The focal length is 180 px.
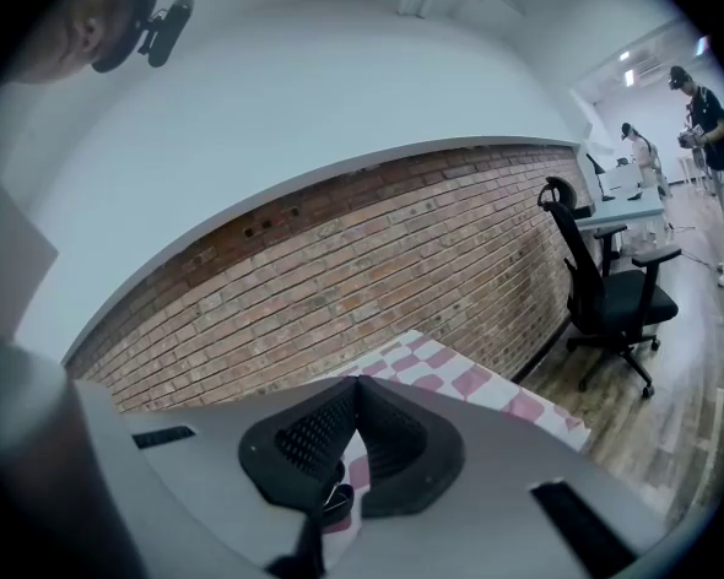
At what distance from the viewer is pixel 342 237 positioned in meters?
0.678

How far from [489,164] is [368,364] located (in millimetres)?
1179

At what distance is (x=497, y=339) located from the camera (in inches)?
32.62

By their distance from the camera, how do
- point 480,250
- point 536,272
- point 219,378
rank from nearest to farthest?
point 219,378
point 480,250
point 536,272

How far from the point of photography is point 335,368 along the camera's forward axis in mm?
687

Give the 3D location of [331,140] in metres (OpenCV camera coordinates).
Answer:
(-0.103, -0.505, 0.524)

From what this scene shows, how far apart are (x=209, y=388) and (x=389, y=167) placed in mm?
1211

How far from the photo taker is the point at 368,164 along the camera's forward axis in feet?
2.055

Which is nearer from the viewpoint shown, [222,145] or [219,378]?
[222,145]

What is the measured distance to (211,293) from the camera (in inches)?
23.65

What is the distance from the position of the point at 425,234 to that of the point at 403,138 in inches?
15.36

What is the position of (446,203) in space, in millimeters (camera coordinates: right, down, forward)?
(378, -389, 748)

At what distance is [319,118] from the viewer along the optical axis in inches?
20.12

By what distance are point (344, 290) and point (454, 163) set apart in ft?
2.663

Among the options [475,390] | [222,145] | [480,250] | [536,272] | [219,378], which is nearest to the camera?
[475,390]

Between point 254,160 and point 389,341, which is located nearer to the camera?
point 254,160

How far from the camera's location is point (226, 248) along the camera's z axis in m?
0.604

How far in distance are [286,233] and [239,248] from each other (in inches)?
7.37

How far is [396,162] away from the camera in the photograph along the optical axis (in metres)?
0.701

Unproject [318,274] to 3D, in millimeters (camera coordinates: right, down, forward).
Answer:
(-159, -56, 668)

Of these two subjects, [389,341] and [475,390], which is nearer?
[475,390]

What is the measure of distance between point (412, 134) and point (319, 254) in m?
0.588

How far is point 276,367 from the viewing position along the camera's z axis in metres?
0.653
